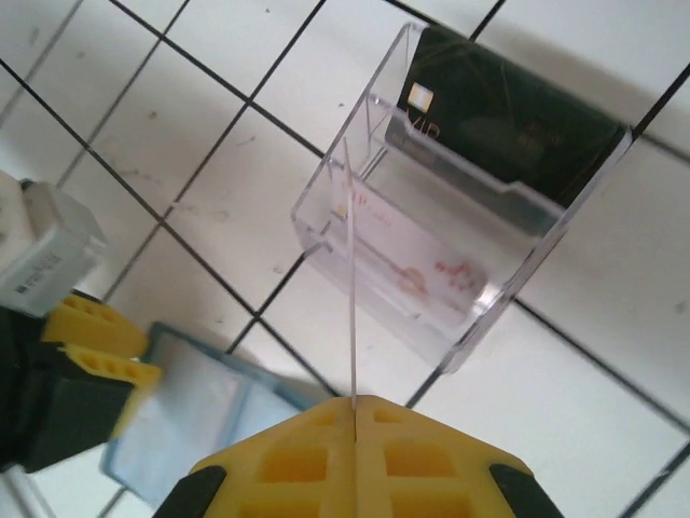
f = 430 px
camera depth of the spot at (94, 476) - 278 mm
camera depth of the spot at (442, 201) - 230 mm
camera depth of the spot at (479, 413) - 210 mm
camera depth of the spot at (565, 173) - 161 mm
